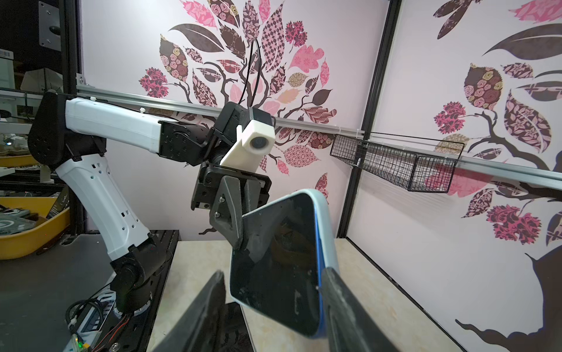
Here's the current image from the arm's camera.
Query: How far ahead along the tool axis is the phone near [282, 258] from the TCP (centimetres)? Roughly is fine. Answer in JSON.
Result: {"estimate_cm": 3}
